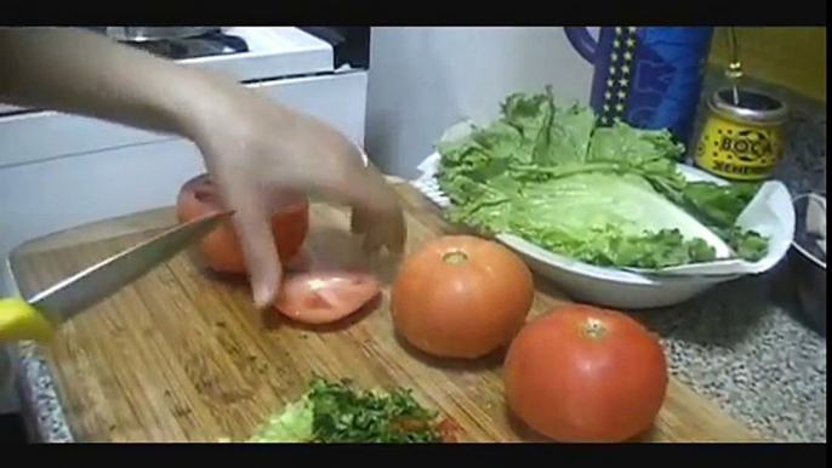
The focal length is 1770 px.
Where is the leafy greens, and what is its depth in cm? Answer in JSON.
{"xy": [590, 188], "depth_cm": 128.8}
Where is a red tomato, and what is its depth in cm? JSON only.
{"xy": [586, 375], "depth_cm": 105.2}
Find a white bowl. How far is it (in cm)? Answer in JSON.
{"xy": [615, 279], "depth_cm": 118.4}
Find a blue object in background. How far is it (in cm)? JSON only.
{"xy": [647, 74], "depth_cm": 132.4}
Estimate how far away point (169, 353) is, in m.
1.149
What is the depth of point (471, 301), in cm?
112.7
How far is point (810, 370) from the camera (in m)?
1.164
